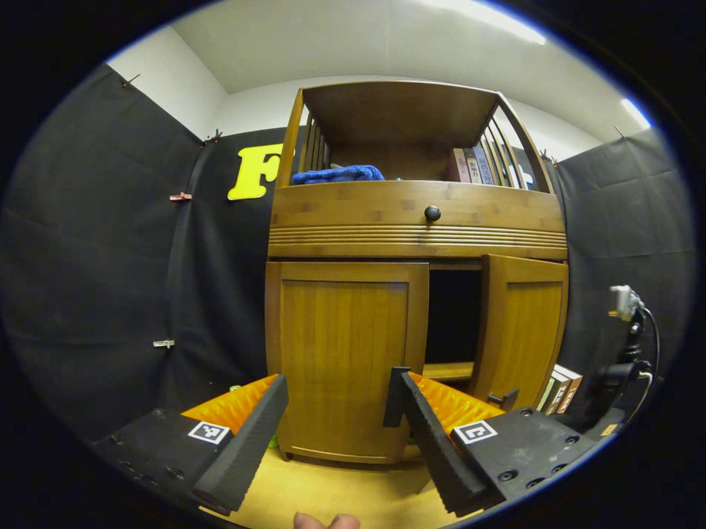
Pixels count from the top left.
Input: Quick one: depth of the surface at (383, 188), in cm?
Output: I'd estimate 11.0 cm.
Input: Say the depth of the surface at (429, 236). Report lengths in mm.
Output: The depth is 102 mm.
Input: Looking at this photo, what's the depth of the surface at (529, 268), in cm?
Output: Depth: 8.9 cm.
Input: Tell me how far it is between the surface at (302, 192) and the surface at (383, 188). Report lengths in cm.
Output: Roughly 4.2 cm.
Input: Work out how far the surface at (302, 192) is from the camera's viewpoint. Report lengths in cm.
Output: I'd estimate 11.6 cm.
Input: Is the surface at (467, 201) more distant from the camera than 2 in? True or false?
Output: True.
